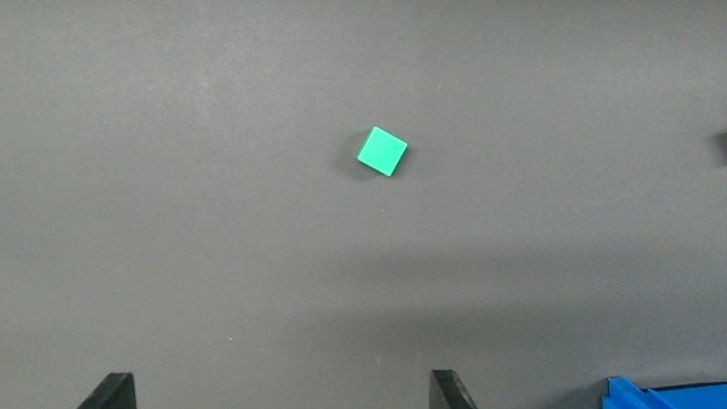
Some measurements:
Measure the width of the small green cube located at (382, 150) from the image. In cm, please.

3.7

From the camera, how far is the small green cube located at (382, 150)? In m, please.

0.477

